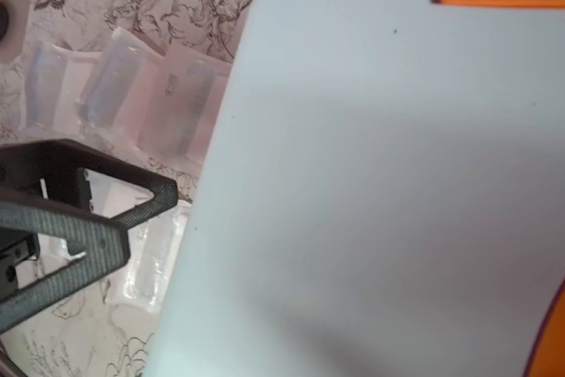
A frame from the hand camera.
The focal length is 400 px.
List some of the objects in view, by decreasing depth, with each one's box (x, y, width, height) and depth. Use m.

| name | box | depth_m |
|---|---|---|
| clear plastic container | [22, 42, 79, 95] | 0.453 |
| clear plastic container | [78, 28, 86, 131] | 0.406 |
| clear plastic container | [138, 44, 93, 132] | 0.370 |

